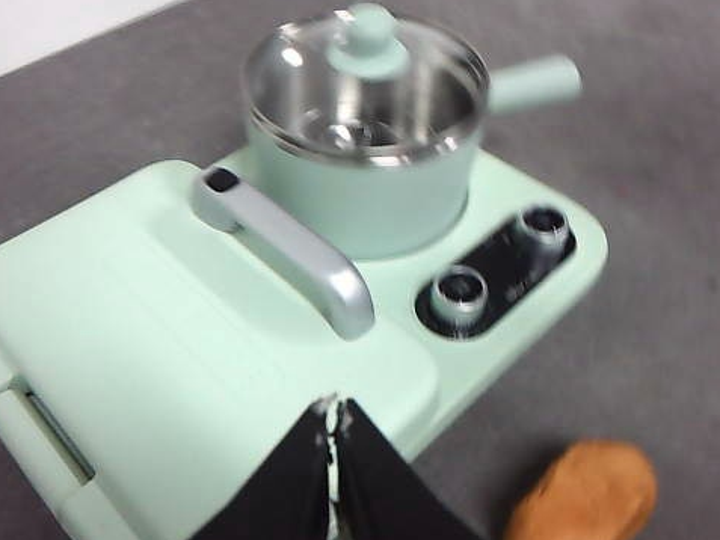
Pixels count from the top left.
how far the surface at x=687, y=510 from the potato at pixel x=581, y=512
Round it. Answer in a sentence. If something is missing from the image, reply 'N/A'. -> The segment joining the surface at x=687, y=510 and the potato at pixel x=581, y=512 has a length of 9 centimeters.
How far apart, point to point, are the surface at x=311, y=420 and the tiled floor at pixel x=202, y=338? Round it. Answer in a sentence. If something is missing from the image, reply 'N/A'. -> N/A
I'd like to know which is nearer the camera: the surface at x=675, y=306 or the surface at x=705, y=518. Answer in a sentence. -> Comparing how far the surface at x=675, y=306 and the surface at x=705, y=518 are from the camera, the nearer is the surface at x=705, y=518.
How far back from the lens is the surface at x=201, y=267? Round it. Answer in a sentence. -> Seen from the camera, the surface at x=201, y=267 lies at a depth of 41 centimeters.
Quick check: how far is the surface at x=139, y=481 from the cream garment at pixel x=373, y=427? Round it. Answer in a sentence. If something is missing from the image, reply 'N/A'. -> N/A
